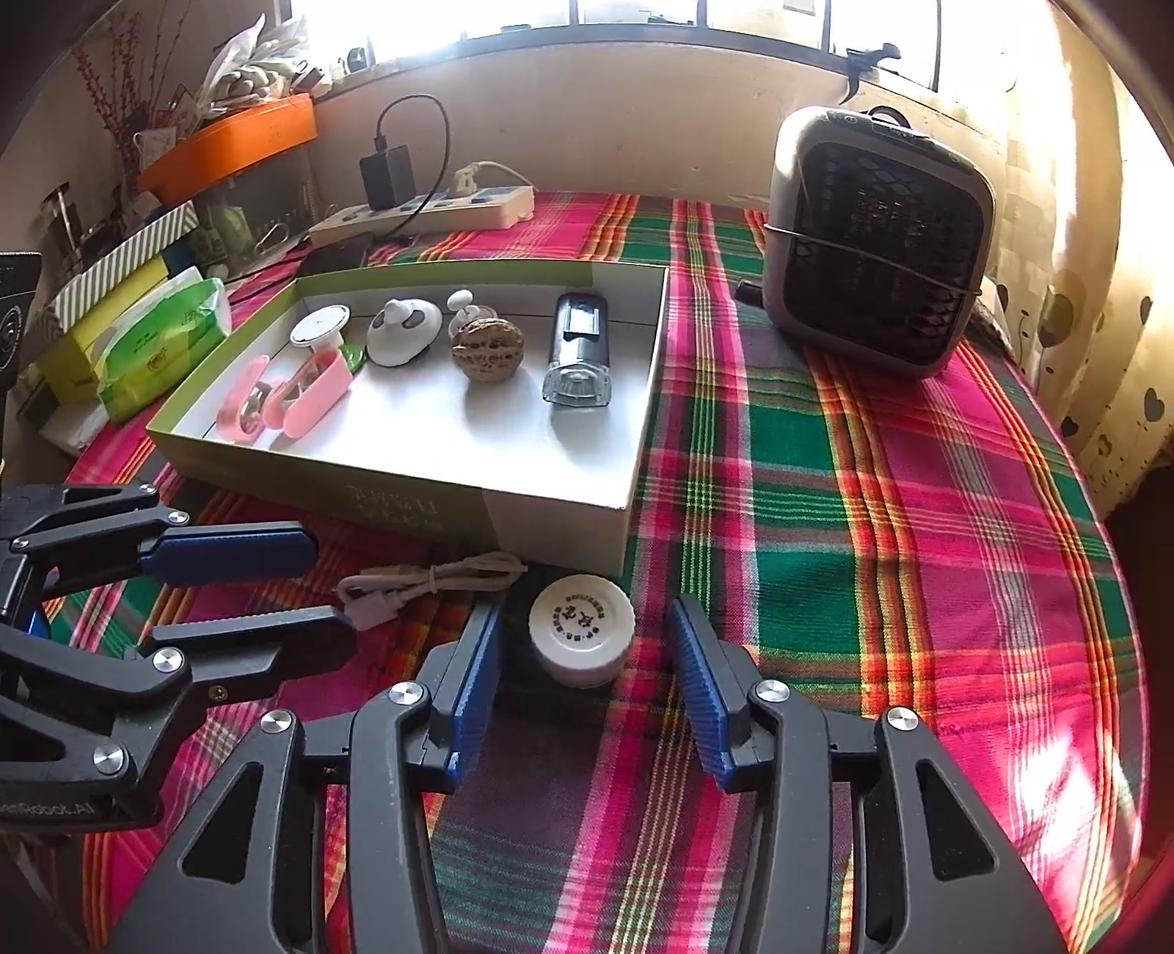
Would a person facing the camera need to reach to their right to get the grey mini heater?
no
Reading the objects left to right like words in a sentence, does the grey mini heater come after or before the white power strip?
after
